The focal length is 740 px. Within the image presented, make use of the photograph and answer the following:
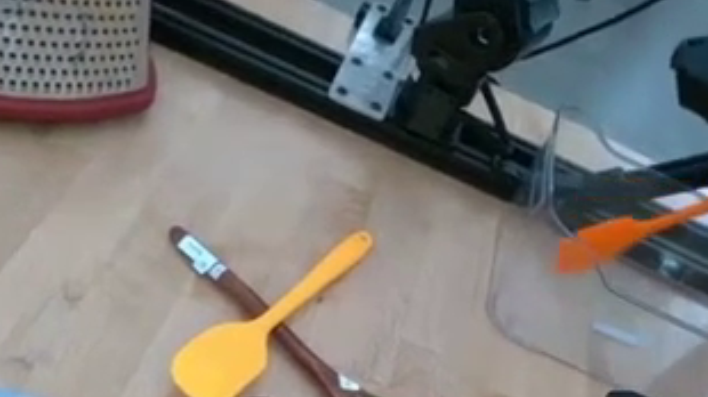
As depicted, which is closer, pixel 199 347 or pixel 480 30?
pixel 199 347

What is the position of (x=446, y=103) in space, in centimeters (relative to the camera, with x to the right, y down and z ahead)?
(7.5, -7.5, 60.8)

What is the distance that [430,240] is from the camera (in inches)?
22.10

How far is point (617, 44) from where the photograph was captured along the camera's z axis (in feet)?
10.858

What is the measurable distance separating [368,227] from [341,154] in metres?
0.080

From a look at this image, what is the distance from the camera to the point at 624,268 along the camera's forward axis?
2.043 ft

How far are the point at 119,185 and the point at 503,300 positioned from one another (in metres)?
0.274

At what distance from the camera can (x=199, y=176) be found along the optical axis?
52.4cm

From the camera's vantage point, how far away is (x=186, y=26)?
626 millimetres

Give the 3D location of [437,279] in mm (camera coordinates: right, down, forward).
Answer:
(61, 59, 535)

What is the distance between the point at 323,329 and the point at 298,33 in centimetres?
32.9

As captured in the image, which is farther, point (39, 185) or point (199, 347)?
point (39, 185)

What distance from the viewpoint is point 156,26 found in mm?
616

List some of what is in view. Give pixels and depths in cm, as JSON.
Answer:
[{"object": "yellow plastic spatula", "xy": [270, 318], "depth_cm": 43.5}]

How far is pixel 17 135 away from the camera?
1.616 feet

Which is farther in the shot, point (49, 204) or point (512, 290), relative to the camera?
point (512, 290)

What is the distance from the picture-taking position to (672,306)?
60.8 centimetres

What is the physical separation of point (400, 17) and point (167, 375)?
1.459ft
